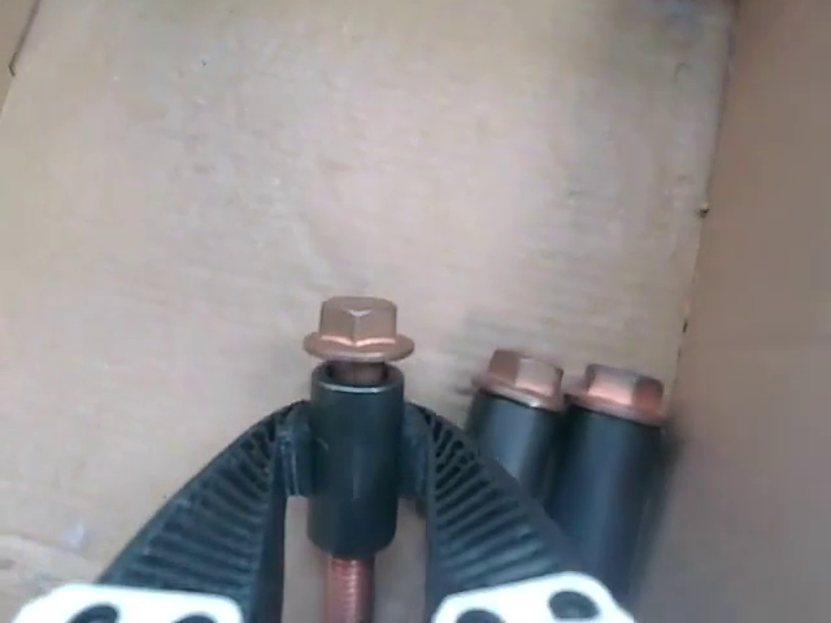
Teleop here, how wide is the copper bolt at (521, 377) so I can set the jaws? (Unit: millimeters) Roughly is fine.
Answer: 10 mm
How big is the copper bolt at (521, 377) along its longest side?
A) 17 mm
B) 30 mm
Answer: A) 17 mm
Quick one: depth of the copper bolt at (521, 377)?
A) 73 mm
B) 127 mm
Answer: B) 127 mm
